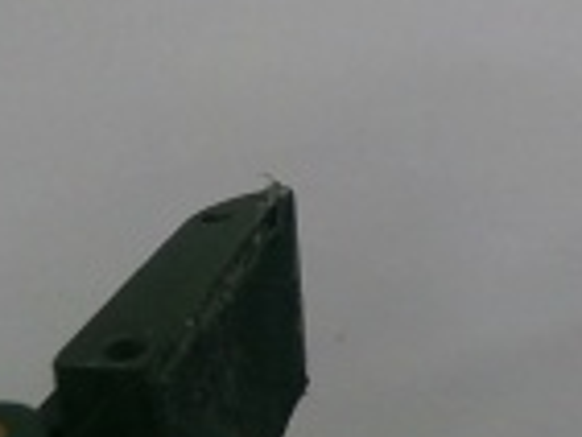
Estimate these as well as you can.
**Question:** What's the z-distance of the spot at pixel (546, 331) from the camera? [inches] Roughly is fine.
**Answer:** 6 in from the camera.

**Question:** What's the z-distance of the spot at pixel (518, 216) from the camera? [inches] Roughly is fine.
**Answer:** 7 in from the camera.

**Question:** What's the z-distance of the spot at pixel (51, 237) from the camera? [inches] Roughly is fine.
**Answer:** 7 in from the camera.

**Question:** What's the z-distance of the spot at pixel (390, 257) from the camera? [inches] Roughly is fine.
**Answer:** 7 in from the camera.

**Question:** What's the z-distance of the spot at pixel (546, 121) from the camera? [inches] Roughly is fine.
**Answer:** 7 in from the camera.

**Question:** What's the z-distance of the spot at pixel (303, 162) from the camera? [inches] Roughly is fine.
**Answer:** 7 in from the camera.

